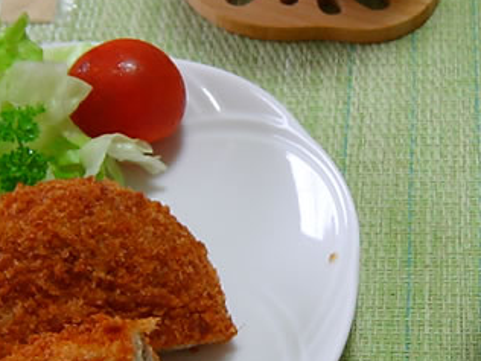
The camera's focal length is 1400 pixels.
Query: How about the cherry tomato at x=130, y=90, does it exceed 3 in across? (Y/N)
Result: N.
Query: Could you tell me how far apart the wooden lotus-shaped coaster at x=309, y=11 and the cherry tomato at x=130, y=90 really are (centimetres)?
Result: 9.5 cm.
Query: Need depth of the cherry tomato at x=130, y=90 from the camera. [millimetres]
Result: 465 mm.
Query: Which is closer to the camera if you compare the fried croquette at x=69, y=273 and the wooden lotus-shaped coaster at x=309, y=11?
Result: The fried croquette.
